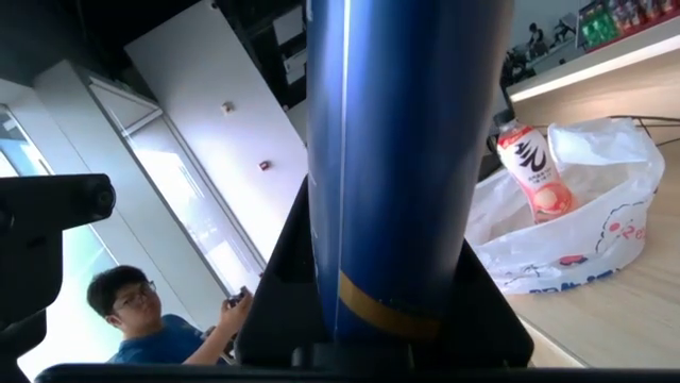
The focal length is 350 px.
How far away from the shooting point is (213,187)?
3811 millimetres

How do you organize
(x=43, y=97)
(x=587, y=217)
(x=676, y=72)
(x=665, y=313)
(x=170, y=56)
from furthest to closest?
(x=170, y=56) > (x=43, y=97) > (x=676, y=72) > (x=587, y=217) > (x=665, y=313)

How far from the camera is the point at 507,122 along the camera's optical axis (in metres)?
0.518

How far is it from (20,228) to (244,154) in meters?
3.848

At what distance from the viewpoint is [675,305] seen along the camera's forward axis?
0.322m

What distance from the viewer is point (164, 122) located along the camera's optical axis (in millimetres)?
3731

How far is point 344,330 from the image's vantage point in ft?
0.216

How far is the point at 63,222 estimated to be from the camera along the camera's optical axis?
0.192 m

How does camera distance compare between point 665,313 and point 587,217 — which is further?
point 587,217

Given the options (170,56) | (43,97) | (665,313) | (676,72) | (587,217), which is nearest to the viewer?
(665,313)

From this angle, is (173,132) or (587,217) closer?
(587,217)

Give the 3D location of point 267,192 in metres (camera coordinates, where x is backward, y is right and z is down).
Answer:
(-3.931, -0.795, -0.001)

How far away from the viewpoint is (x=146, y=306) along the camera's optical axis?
4.098 ft

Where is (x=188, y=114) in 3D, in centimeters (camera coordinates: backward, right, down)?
(-379.1, -163.1, -85.3)

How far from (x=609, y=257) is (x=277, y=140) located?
3.719m

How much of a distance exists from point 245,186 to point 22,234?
12.494ft

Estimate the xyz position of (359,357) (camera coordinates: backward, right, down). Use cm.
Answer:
(-6.2, 0.4, 2.9)

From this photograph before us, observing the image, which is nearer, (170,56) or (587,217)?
(587,217)

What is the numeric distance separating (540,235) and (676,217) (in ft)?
0.550

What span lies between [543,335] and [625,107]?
618 mm

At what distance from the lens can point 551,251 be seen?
41.5 cm

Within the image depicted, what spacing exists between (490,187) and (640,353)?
0.363 metres

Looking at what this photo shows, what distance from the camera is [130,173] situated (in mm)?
2645
